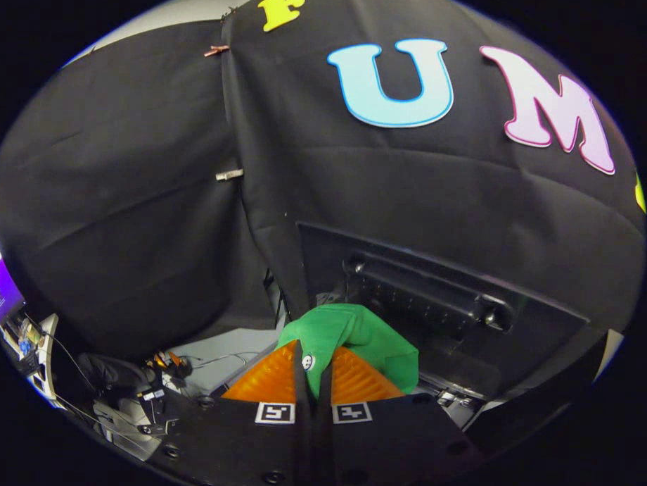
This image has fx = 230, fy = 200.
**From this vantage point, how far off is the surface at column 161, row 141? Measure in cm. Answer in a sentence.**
The camera's distance to the surface at column 161, row 141 comes out to 60 cm.

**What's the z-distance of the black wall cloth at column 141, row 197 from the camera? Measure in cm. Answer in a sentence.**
Relative to the camera, the black wall cloth at column 141, row 197 sits at a depth of 63 cm.

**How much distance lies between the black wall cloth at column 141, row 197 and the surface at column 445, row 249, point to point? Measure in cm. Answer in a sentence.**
The vector from the black wall cloth at column 141, row 197 to the surface at column 445, row 249 has a length of 100 cm.

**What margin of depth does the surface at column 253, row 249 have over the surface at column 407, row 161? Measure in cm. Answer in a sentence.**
The depth gap between the surface at column 407, row 161 and the farther surface at column 253, row 249 is 55 cm.

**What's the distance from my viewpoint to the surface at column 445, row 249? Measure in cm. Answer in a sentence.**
In this image, the depth of the surface at column 445, row 249 is roughly 54 cm.

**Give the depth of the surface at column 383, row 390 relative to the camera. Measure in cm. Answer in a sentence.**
Along the camera's viewing axis, the surface at column 383, row 390 is 8 cm out.

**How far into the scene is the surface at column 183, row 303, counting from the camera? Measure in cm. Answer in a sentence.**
The surface at column 183, row 303 has a depth from the camera of 91 cm.

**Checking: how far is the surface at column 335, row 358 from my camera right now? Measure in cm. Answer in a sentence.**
The estimated depth of the surface at column 335, row 358 from the camera is 11 cm.

